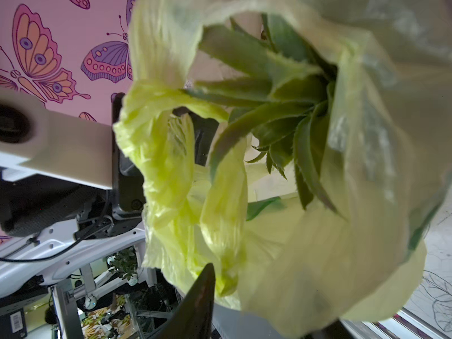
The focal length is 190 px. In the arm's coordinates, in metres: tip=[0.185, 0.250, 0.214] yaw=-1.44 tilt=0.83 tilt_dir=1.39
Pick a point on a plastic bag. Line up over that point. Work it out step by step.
Plastic bag: at (307, 267)
Going straight down, the gripper lands at: (254, 275)
Gap right in the image ≈ 0.027 m
Gap up in the image ≈ 0.018 m
Image right, in the arm's axes = (cos(yaw), sin(yaw)) = (cos(-1.44), sin(-1.44)) = (0.130, -0.991)
Image up, in the arm's axes = (-sin(yaw), cos(yaw)) = (0.991, 0.130)
Move = gap right · image right + gap up · image up = 0.027 · (0.130, -0.991) + 0.018 · (0.991, 0.130) = (0.021, -0.024) m
Goal = tip + move = (0.185, 0.250) + (0.021, -0.024) = (0.206, 0.226) m
Distance to move = √(0.021² + (-0.024)²) = 0.032 m
Lined up before the move (within 0.02 m)? 0.032 ≥ 0.02, so no
